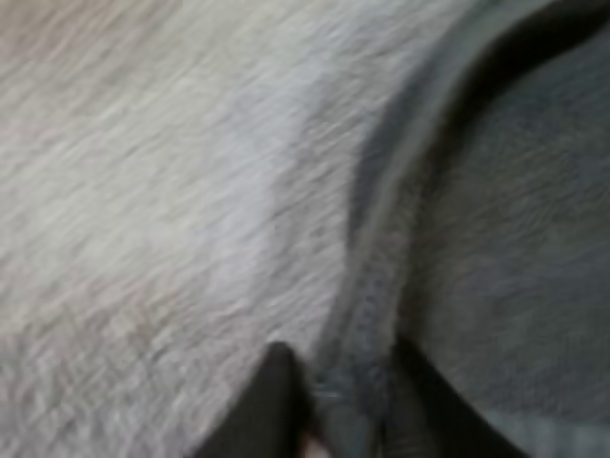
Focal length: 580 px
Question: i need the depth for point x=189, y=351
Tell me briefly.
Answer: Depth: 11.1 cm.

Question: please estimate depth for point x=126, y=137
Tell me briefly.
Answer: Approximately 10.3 cm.

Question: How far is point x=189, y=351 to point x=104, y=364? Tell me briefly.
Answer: About 1.5 cm.

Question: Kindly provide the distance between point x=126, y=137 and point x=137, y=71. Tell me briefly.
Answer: About 1.2 cm, straight-line.

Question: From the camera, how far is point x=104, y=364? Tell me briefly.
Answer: Somewhere near 10.4 cm.

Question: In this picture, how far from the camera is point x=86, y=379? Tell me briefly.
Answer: Close to 10.3 cm.

